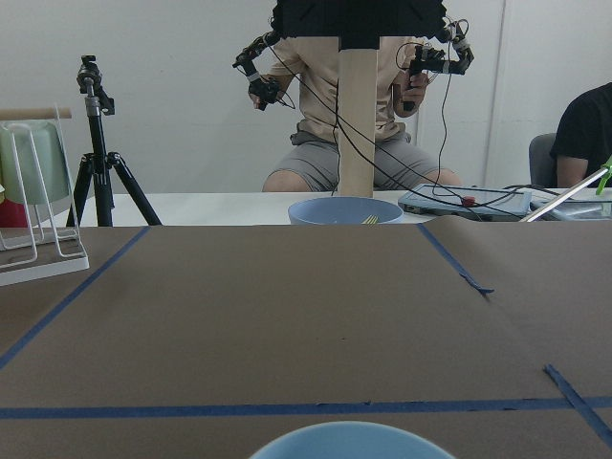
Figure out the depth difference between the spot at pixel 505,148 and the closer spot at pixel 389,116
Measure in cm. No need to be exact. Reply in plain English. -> The distance from the camera to the spot at pixel 505,148 minus the distance to the spot at pixel 389,116 comes out to 88 cm.
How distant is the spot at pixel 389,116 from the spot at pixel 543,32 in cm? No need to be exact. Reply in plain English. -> The direct distance between the spot at pixel 543,32 and the spot at pixel 389,116 works out to 135 cm.
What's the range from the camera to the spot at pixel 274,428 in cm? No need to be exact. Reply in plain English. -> The spot at pixel 274,428 has a depth from the camera of 27 cm.
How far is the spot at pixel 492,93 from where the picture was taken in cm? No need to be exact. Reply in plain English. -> The spot at pixel 492,93 lies at roughly 242 cm from the camera.
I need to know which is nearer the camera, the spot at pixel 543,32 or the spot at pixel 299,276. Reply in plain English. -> In the depth comparison of the spot at pixel 543,32 and the spot at pixel 299,276, the closer one is the spot at pixel 299,276.
